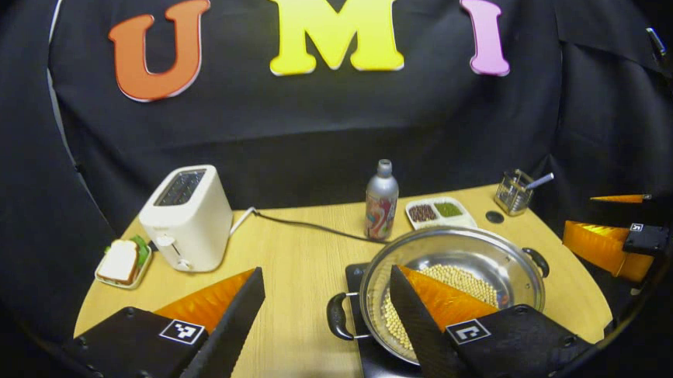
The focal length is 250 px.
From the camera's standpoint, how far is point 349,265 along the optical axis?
0.370 metres

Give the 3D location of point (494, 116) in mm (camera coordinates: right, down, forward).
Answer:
(409, -201, 520)

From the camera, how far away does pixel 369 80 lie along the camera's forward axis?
43.8cm

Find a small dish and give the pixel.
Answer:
[126, 283]

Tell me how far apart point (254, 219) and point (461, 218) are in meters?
0.409

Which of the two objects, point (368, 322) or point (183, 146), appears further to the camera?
point (183, 146)

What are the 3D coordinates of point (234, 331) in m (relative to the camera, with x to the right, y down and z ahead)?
(-0.044, 0.073, 0.087)

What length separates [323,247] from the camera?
0.412 metres

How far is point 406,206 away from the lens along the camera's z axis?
492 millimetres

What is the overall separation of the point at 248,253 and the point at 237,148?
0.241 m

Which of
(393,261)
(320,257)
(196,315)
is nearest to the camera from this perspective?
(196,315)

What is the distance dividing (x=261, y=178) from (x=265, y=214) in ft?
0.291

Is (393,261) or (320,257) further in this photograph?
(320,257)

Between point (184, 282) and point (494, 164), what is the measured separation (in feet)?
2.562

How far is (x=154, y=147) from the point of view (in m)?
0.448

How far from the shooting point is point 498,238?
0.295m

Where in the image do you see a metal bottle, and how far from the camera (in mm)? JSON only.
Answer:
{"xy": [381, 200], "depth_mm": 367}

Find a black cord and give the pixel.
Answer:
(303, 224)

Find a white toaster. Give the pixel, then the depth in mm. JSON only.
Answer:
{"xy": [187, 216], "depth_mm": 292}

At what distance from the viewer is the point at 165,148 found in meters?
0.455

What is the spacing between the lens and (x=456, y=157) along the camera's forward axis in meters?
0.555
